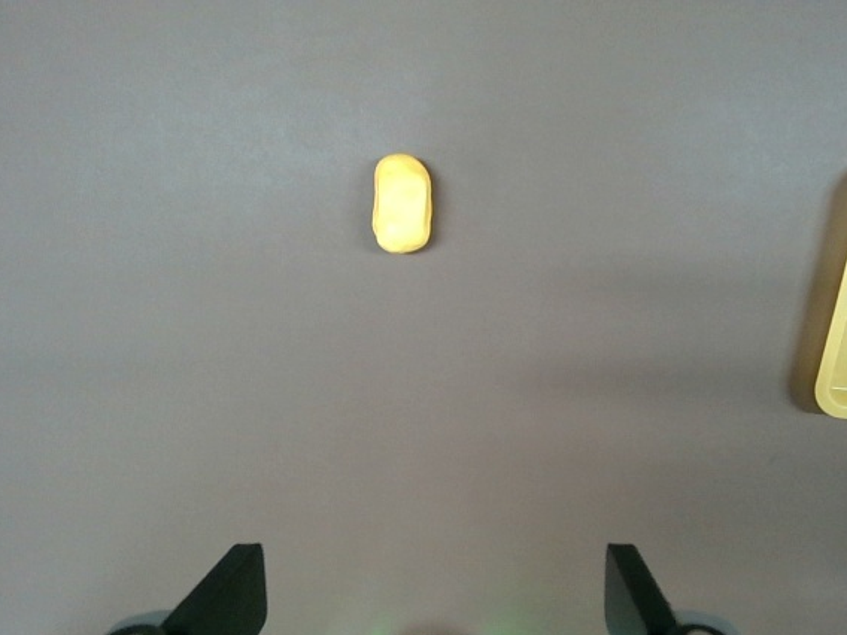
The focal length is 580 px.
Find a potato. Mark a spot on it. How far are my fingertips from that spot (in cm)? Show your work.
Where the fingertips would meet: at (436, 582), depth ≈ 16.4 cm
Potato: at (403, 203), depth ≈ 53.4 cm
Forward = object depth - fingertip depth = 53.4 - 16.4 = 37.0 cm
Right of the fingertips ≈ -5.4 cm
Down from the fingertips ≈ -21.1 cm
Straight-line distance = sqrt(forward^2 + right^2 + down^2) = sqrt(37.0^2 + (-5.4)^2 + (-21.1)^2) = 42.9 cm
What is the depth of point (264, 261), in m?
0.606
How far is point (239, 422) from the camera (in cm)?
65.4
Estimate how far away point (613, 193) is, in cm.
57.7
